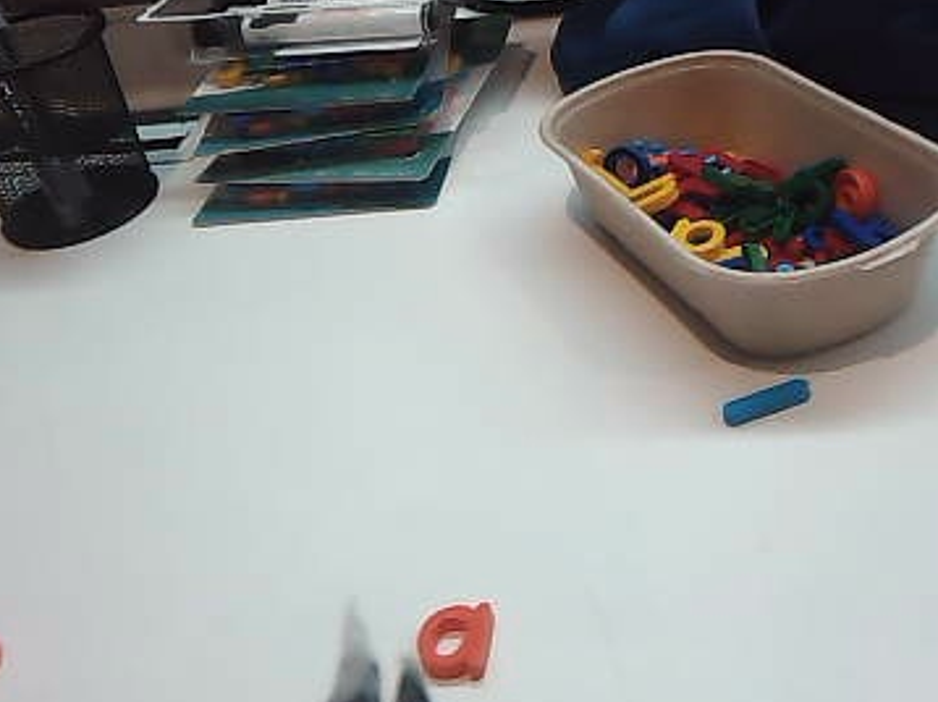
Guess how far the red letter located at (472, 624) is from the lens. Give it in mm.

352

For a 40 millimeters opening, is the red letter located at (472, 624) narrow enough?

Yes

